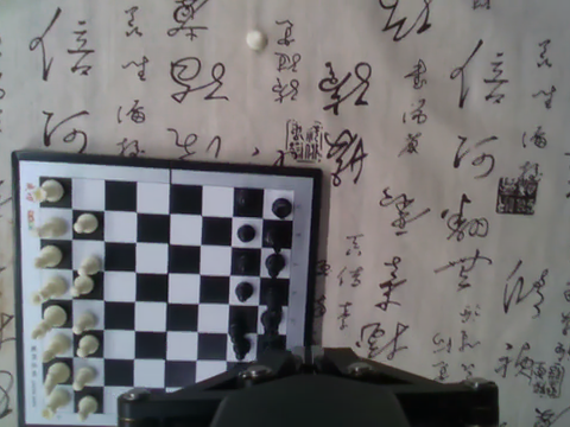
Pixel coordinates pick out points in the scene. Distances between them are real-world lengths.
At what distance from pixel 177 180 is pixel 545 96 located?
0.282 metres

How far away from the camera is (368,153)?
401 mm

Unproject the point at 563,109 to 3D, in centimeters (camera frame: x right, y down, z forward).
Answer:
(21.2, -7.9, 39.8)

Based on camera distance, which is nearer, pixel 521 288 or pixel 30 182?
pixel 30 182

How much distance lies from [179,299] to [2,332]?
13.6 cm

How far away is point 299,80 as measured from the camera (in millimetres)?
391

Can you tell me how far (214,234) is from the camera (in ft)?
1.294

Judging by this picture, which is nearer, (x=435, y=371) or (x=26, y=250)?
(x=26, y=250)

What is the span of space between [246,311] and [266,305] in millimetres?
16

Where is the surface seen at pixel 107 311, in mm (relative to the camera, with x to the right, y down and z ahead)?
(-129, 71, 401)

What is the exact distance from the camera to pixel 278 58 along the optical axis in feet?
1.273

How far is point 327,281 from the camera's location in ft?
1.364

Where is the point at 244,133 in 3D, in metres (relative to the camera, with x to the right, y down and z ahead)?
(-0.030, -0.059, 0.397)

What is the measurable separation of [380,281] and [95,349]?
21.8cm

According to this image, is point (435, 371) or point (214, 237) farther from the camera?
point (435, 371)

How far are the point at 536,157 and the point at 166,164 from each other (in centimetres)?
27.9

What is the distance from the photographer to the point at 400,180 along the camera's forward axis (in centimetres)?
40.5

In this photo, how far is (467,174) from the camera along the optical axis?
405 millimetres

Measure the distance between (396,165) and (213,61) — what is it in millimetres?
155

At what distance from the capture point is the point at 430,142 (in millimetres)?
400

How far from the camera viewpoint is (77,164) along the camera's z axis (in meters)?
0.389
